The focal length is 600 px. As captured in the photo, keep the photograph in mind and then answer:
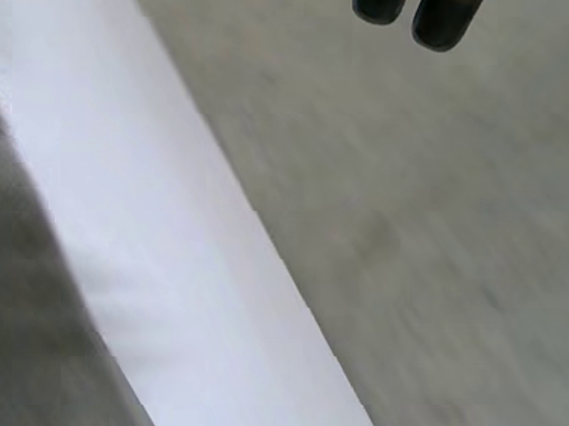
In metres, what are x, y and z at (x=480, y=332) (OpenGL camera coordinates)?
(0.187, -0.116, -0.617)

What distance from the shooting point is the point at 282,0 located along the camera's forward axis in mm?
745

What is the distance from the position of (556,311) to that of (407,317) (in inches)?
5.29

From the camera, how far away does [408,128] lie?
66.8 cm

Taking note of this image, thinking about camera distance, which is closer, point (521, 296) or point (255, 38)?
point (521, 296)

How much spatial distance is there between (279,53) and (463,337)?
0.38 metres

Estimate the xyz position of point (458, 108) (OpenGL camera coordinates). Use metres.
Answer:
(0.181, 0.111, -0.652)

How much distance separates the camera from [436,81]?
2.180 feet

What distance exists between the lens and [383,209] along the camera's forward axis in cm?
66.7

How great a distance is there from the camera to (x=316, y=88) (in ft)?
2.34

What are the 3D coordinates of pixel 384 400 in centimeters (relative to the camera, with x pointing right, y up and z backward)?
(10.0, -19.1, -63.9)

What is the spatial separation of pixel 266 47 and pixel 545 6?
0.31 m

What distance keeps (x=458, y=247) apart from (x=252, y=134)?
270 millimetres

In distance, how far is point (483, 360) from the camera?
2.011 ft

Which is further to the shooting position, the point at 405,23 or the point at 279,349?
the point at 405,23

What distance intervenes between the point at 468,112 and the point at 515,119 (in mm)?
45

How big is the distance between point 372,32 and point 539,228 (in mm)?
277

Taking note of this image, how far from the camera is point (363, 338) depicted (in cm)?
65.6

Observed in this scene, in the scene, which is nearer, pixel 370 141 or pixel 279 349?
pixel 279 349

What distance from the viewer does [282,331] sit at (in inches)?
22.66

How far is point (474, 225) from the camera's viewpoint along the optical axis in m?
0.63
